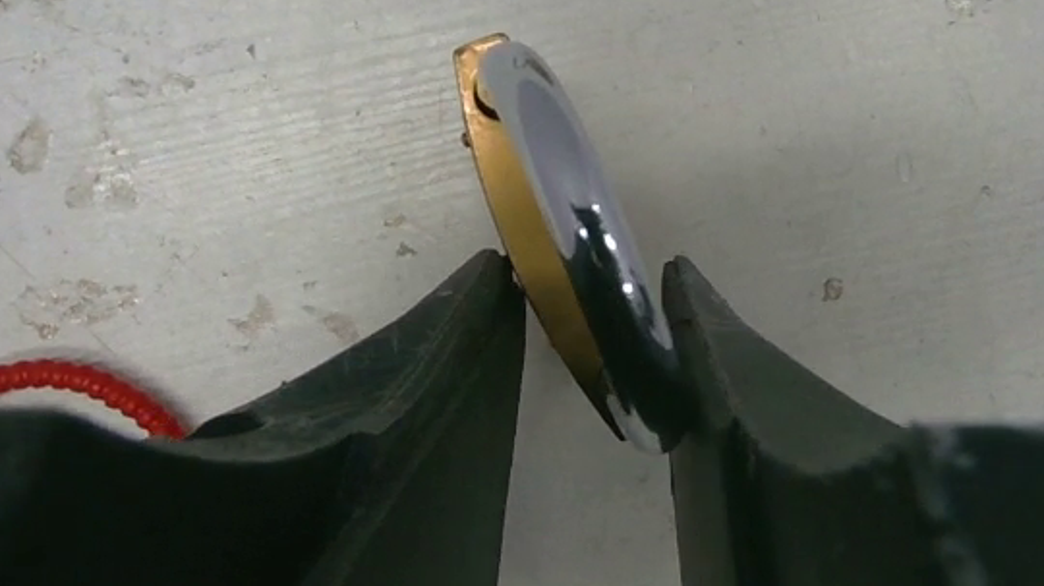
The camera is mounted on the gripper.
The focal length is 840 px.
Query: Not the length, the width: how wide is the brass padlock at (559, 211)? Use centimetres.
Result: Approximately 1.8 centimetres.
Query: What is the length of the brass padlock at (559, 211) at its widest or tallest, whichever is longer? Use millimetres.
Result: Approximately 68 millimetres.
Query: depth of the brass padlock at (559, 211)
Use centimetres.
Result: Approximately 12.4 centimetres.
